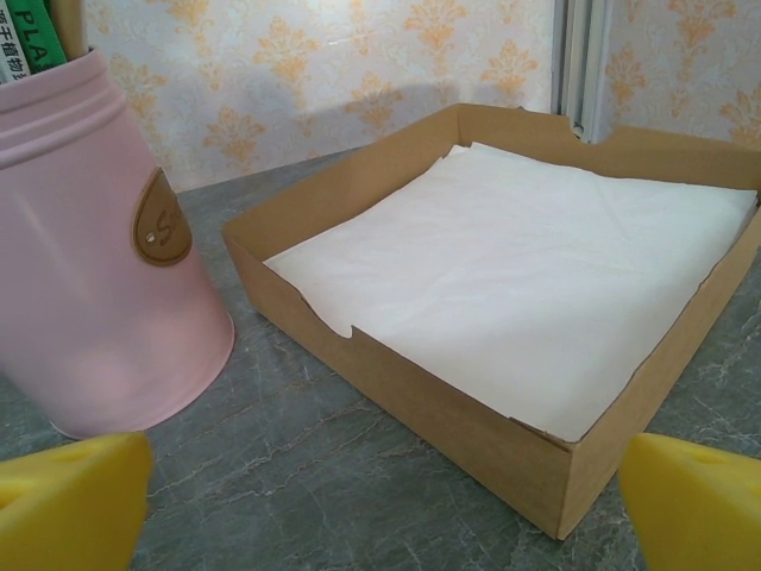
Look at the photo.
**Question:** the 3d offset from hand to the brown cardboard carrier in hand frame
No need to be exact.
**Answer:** Right by 49mm, down by 41mm and forward by 30mm.

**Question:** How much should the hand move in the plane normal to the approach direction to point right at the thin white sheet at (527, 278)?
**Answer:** Right by 69mm and down by 26mm.

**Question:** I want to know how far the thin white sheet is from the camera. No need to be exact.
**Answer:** Approximately 229mm.

